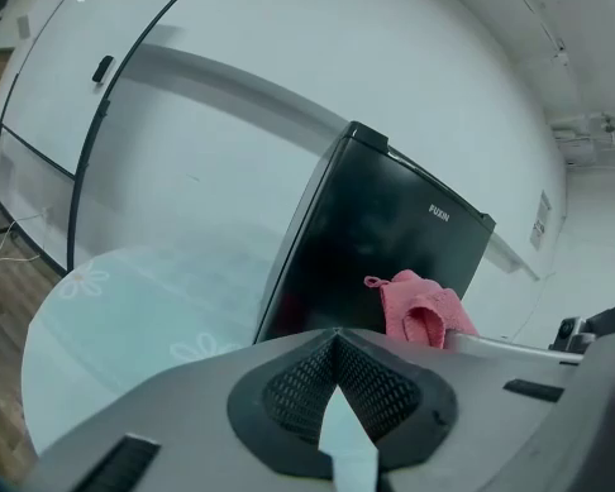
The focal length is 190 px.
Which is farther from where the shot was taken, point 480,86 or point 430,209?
point 480,86

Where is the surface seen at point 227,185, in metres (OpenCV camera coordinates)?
(-0.365, -0.266, 0.815)

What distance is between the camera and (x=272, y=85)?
24.14 inches

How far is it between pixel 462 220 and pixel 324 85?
72.5 cm

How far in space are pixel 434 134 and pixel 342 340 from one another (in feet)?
3.424

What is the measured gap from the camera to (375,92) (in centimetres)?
64.1

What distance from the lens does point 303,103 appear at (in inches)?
26.33

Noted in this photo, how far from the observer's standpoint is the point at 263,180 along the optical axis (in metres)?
0.826

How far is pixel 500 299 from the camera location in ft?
4.219

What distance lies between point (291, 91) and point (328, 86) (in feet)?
0.496

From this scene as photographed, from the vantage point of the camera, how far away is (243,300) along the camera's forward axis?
0.542m

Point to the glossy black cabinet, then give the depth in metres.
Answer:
(376, 249), 0.288 metres

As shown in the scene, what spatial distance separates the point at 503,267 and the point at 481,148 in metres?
1.149

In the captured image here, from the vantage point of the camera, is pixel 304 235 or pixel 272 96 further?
pixel 272 96

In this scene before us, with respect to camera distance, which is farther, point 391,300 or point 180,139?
point 180,139

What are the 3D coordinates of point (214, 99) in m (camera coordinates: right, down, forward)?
(-0.447, -0.651, 0.704)

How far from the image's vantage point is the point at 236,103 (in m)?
0.721

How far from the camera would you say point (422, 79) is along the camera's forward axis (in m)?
0.631
